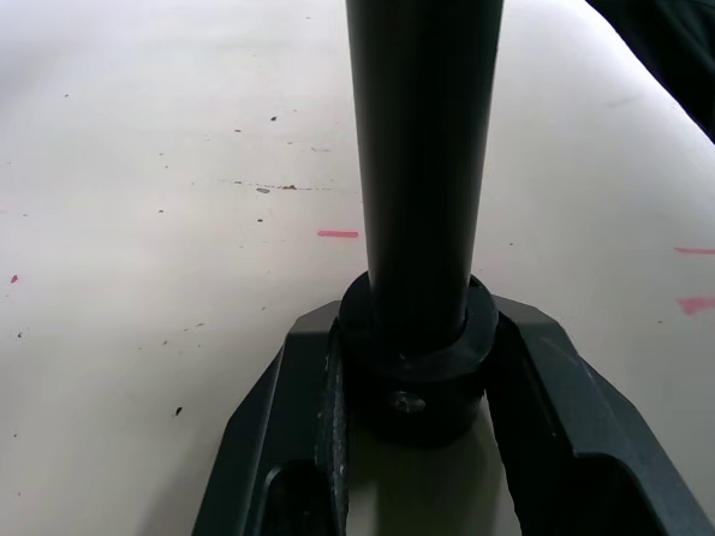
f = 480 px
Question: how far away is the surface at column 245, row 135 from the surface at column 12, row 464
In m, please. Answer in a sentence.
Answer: Going straight from the surface at column 12, row 464 to the surface at column 245, row 135 covers 0.122 meters.

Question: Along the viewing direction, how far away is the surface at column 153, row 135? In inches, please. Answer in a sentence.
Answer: The distance from the camera to the surface at column 153, row 135 is 6.8 inches.

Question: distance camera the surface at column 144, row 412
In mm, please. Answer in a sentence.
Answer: Along the camera's viewing axis, the surface at column 144, row 412 is 97 millimeters out.

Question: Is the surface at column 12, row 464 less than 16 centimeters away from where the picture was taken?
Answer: yes

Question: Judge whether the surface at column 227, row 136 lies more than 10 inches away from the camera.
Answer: no

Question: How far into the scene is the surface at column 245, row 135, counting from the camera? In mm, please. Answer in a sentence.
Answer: Seen from the camera, the surface at column 245, row 135 lies at a depth of 174 millimeters.

